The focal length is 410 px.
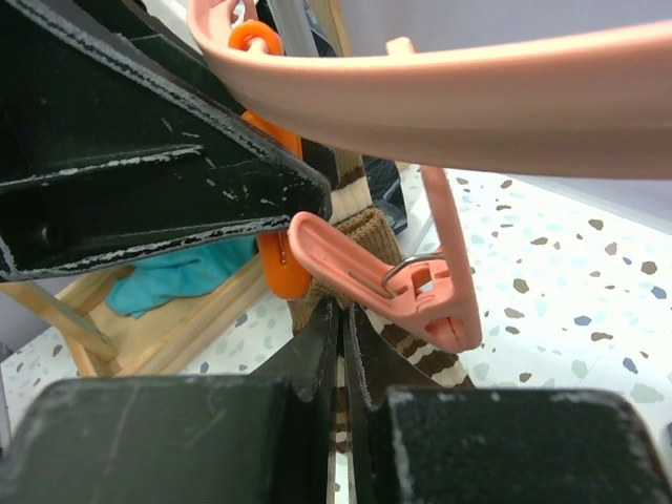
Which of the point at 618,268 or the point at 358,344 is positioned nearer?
the point at 358,344

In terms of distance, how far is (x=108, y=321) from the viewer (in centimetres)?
59.3

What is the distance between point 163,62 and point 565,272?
0.453 m

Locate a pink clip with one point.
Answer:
(390,284)

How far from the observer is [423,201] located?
22.53 inches

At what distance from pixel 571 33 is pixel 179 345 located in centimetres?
56.0

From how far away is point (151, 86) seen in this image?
0.096m

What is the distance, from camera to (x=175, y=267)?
0.586 metres

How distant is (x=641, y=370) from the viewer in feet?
1.212

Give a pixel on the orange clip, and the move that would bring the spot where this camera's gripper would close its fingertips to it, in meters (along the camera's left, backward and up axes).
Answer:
[277,264], offset (0.018, 0.026, 0.016)

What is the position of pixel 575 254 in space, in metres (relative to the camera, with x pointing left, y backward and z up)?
(-0.263, -0.466, 0.004)

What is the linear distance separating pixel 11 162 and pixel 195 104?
45 millimetres

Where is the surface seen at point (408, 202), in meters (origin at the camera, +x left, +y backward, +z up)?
(-0.091, -0.585, 0.080)

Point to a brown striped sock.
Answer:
[368, 237]

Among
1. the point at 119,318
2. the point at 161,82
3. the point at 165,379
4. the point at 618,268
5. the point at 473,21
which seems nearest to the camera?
the point at 165,379

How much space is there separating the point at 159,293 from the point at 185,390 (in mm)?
600

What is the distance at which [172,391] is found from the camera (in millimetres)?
34

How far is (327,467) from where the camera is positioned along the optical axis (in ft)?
0.210

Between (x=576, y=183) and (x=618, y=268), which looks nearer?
(x=618, y=268)

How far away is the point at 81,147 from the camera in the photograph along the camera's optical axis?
0.100 m
